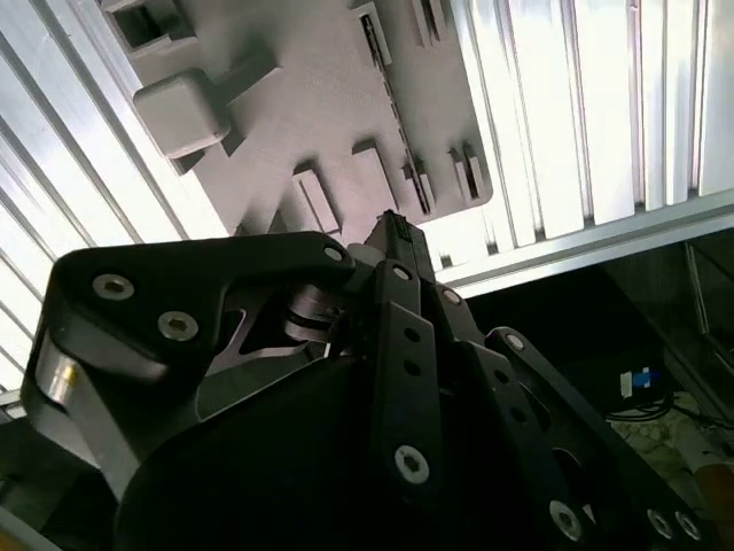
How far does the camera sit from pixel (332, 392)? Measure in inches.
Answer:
around 3.2 in
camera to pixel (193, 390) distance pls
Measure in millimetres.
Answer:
around 76 mm
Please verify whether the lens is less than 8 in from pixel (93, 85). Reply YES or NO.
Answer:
NO
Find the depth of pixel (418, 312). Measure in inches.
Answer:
around 4.3 in
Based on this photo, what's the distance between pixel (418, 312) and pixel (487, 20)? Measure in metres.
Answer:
around 0.257 m
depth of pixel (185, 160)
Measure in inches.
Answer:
around 11.9 in
